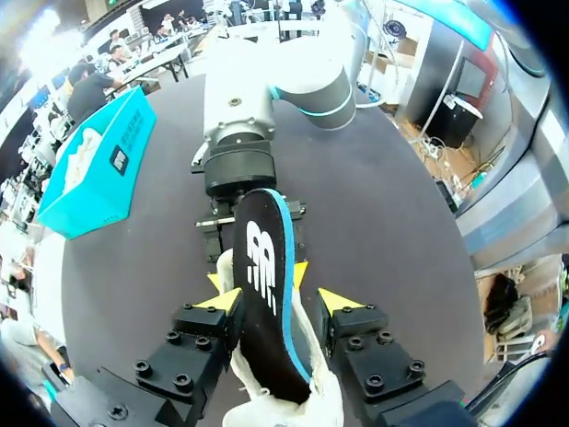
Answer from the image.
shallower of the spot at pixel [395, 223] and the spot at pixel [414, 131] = the spot at pixel [395, 223]
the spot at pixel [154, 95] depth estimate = 22.6 inches
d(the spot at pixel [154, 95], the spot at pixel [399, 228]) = 37.6 inches
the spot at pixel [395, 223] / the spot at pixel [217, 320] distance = 12.0 inches
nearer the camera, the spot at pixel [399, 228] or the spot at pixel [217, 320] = the spot at pixel [217, 320]
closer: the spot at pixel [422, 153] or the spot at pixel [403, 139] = the spot at pixel [403, 139]
